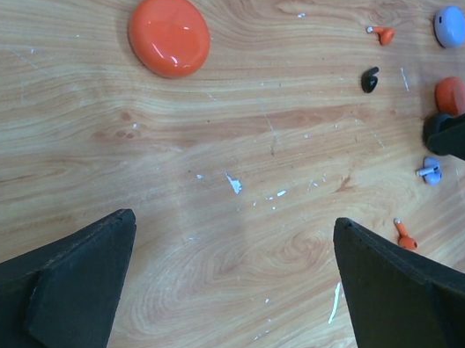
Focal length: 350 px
gap fingertips the black earbud near (370, 82): 24 centimetres.
the orange earbud near (385, 33) separation from fingertips: 29 centimetres.
fingers to the orange puck near (168, 30) forward along the tool axis: 11 centimetres.
sideways move to the orange puck near (168, 30): 4 centimetres to the left.
